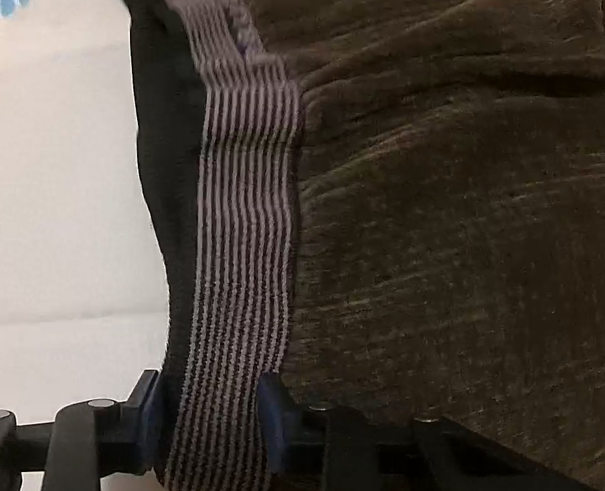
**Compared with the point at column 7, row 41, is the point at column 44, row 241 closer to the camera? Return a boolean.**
True

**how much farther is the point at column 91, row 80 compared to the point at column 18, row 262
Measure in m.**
0.03 m.

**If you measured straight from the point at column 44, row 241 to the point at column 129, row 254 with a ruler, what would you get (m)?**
0.05 m.

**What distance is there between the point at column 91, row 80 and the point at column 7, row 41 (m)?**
0.09 m.

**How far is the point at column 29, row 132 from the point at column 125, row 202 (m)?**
0.08 m.

